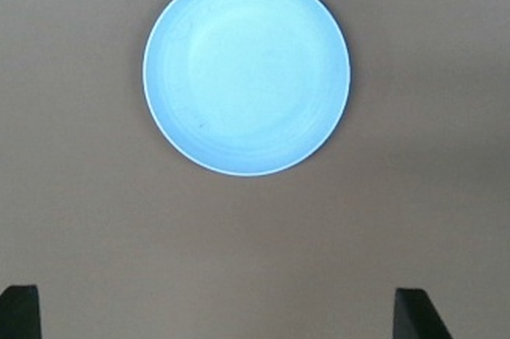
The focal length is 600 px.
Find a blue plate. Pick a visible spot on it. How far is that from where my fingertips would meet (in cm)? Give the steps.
Where the fingertips would meet: pixel (216, 323), depth ≈ 16.4 cm
Blue plate: pixel (247, 58), depth ≈ 59.4 cm
Ahead = object depth - fingertip depth = 59.4 - 16.4 = 43.0 cm
Right of the fingertips ≈ 0.3 cm
Down from the fingertips ≈ -10.0 cm
Total distance = √(ahead² + right² + down²) = √(43.0² + 0.3² + (-10.0)²) = 44.1 cm
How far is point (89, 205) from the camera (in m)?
0.63
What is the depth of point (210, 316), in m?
0.65
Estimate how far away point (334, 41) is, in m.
0.57
